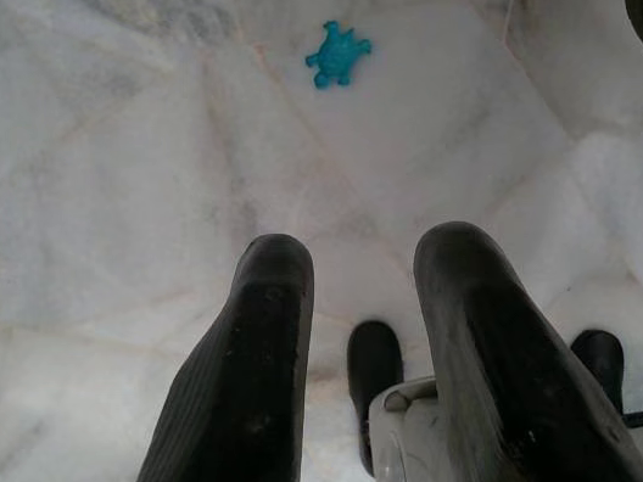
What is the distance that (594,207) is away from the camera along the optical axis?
66.4cm

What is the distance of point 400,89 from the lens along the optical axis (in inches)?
26.70

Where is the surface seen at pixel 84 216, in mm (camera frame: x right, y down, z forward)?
(-323, -34, 685)

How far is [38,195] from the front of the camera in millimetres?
690

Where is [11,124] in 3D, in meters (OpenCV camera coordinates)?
(-0.432, -0.162, 0.697)

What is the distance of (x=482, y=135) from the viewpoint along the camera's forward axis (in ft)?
2.21

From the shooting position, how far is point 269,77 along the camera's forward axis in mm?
685

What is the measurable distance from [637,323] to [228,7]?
707 mm

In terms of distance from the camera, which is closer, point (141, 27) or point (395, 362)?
point (395, 362)

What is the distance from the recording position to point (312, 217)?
671mm

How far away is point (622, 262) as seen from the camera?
2.159ft

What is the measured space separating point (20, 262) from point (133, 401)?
245 mm

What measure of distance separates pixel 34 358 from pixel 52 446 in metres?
0.12

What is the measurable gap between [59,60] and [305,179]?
1.271 ft

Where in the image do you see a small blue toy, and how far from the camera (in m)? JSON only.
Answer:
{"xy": [339, 54], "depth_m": 0.669}

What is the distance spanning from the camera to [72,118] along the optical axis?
0.69 meters
